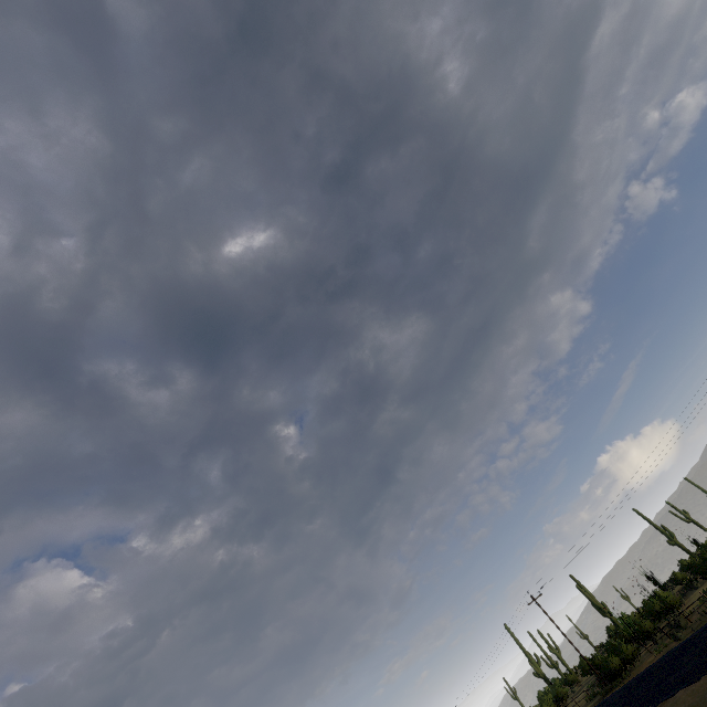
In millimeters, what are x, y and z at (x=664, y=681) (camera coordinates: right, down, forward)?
(17099, 18010, 19438)

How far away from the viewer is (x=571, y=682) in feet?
172

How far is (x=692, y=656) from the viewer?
62.1 ft

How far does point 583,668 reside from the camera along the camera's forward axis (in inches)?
1789

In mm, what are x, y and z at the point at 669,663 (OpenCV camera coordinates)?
(19207, 18805, 21453)

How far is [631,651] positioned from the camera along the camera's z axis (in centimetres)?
2959

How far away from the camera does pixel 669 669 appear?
2022 centimetres

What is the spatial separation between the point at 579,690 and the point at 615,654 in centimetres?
2658

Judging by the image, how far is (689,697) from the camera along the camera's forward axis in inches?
594

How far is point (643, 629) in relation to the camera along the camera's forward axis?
32.8 metres

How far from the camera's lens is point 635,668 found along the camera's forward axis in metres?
28.8

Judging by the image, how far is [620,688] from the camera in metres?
27.0

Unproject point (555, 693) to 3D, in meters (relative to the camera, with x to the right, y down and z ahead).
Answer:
(27.50, 46.34, 48.22)

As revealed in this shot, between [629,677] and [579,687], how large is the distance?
30.6 meters
